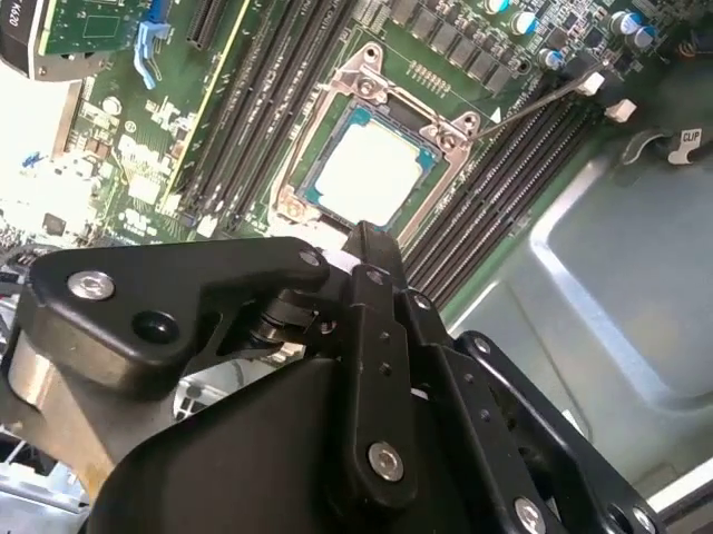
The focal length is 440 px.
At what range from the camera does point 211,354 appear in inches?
3.72

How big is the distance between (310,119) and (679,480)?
0.19 m

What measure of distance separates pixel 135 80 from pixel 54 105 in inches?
1.51

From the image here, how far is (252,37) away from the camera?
0.616 ft

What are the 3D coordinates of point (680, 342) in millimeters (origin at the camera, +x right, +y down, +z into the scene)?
(104, 24, 140)

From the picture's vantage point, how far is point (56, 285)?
0.06 meters

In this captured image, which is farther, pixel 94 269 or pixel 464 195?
pixel 464 195

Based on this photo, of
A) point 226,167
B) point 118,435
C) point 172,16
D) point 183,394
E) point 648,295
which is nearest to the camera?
point 118,435

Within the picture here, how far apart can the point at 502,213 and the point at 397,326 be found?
0.503 ft

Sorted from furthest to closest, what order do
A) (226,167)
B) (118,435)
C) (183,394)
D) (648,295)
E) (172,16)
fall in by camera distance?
1. (183,394)
2. (226,167)
3. (172,16)
4. (648,295)
5. (118,435)

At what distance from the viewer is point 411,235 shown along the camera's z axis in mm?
238

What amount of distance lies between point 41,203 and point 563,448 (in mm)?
261

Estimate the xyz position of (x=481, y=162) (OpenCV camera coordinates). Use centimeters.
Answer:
(6.3, -5.2, 22.0)

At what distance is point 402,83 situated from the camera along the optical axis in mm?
201

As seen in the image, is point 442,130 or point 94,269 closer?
point 94,269

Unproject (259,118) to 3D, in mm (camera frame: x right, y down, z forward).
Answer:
(-45, -70, 207)

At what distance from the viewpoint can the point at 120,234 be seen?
239 millimetres

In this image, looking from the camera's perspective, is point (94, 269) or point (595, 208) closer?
point (94, 269)

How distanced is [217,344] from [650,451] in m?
0.13

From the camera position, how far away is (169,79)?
0.20 meters

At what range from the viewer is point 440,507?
6.8 cm

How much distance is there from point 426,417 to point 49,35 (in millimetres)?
151

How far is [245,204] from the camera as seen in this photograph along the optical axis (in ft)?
0.75
